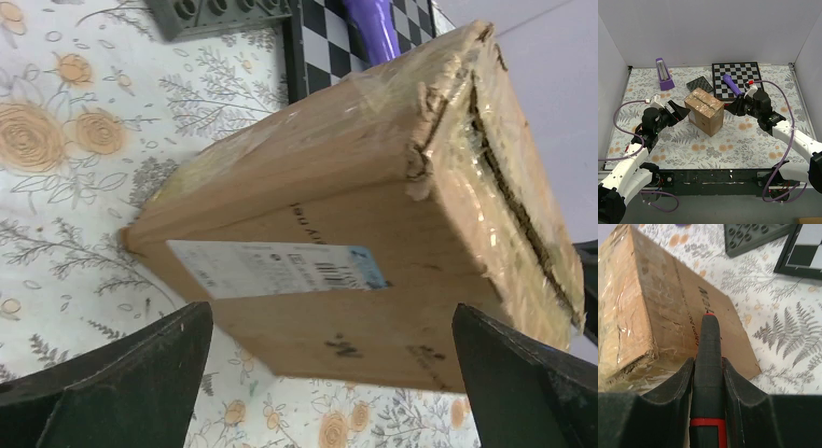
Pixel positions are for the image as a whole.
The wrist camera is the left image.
<question>Is the tape @ (483, 199) at a distance of less than 100 mm from the tips of the gripper fingers?</question>
<answer>Yes</answer>
<question>Given the gripper's current pointing direction, how far ahead of the fingertips is the express box @ (356, 238) (mm)?</question>
<answer>About 32 mm</answer>
<question>lateral offset of the express box @ (356, 238) from the gripper fingers (mm)?</question>
<answer>9 mm right</answer>
